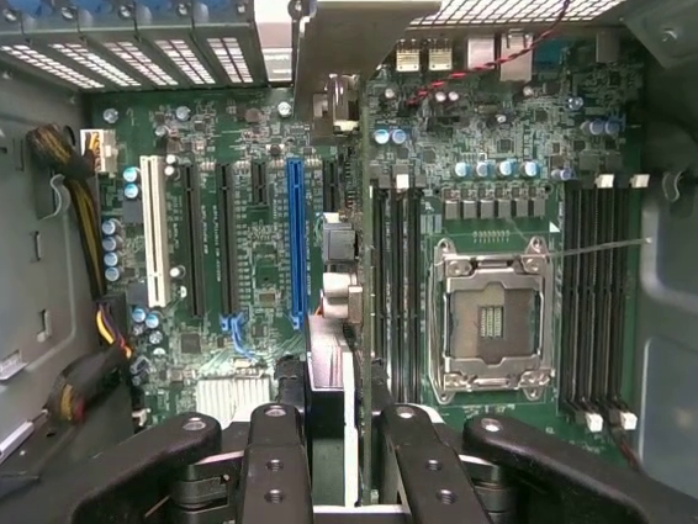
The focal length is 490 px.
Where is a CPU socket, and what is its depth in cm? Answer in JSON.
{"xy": [491, 301], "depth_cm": 29.0}
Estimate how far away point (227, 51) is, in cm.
20.5
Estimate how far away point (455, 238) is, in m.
0.288
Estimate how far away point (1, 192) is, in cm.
20.2
